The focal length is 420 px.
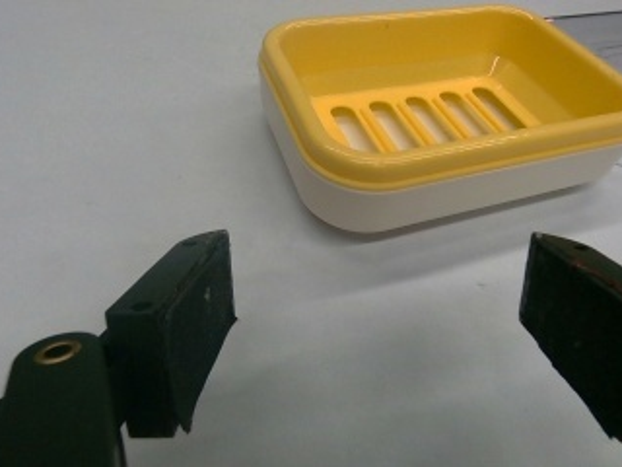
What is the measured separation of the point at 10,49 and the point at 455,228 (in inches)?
14.34

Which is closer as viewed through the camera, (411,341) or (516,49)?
(411,341)

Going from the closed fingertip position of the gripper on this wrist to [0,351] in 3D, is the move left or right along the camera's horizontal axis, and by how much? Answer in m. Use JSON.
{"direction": "left", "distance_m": 0.154}

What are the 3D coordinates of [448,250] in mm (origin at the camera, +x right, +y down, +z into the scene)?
(78, 9, 236)

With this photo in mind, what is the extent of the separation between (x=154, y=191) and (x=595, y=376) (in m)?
0.24

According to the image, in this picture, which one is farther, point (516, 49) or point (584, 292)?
point (516, 49)

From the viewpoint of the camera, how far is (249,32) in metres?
0.37

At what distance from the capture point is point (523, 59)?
289 millimetres

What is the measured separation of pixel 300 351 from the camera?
0.20 metres

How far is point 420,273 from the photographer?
226mm

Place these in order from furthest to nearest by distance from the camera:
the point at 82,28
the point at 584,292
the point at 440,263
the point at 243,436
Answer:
the point at 82,28 > the point at 440,263 > the point at 243,436 > the point at 584,292

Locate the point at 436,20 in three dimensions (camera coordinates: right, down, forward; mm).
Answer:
(84, -142, 275)

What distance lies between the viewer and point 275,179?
0.27 metres

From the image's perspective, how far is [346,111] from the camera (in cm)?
27.6

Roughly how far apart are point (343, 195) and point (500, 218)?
11.0cm

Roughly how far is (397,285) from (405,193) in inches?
1.95

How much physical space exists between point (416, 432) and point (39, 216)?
22.7cm

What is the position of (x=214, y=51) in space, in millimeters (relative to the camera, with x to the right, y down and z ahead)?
(-79, -150, 354)

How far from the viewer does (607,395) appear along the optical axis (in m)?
0.08

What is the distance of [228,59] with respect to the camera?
0.35 metres

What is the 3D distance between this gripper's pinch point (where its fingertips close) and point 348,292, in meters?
0.11

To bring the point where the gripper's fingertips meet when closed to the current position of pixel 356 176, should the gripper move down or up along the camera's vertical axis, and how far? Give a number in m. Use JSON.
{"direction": "up", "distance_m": 0.035}

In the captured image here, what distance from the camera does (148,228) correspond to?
24.0 centimetres

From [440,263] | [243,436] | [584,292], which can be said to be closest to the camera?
[584,292]

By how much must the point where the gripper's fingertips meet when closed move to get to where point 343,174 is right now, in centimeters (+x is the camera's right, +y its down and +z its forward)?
(-0.1, -3.6, 8.6)

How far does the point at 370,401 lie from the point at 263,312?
0.216ft

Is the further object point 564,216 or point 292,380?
point 564,216
